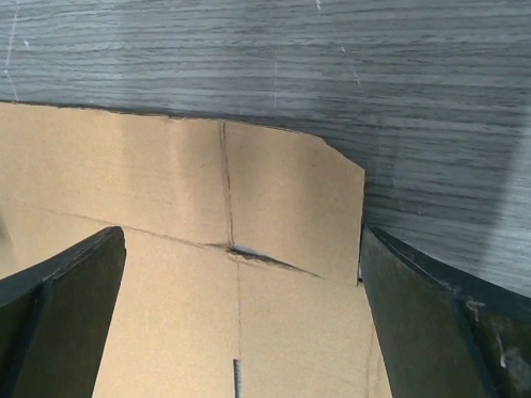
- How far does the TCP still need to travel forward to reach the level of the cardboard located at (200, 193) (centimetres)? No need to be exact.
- 3 centimetres
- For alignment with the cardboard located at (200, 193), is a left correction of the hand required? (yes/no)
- yes
